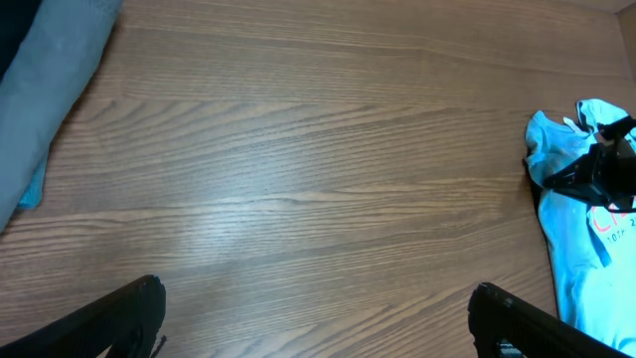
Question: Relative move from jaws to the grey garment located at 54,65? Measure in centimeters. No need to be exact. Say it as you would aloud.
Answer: left twenty-three centimetres, up four centimetres, forward twenty-three centimetres

